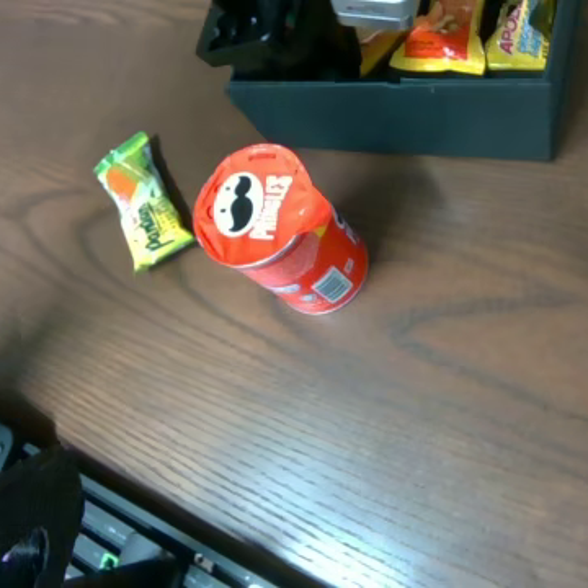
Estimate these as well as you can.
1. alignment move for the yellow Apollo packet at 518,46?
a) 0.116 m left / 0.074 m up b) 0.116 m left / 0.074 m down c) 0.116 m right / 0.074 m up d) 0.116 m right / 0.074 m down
c
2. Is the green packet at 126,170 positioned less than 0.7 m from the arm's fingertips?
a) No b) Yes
b
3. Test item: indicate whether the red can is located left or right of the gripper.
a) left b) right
a
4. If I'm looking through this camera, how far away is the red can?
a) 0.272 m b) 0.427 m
a
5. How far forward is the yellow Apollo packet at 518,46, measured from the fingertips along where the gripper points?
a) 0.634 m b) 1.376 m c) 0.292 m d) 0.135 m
c
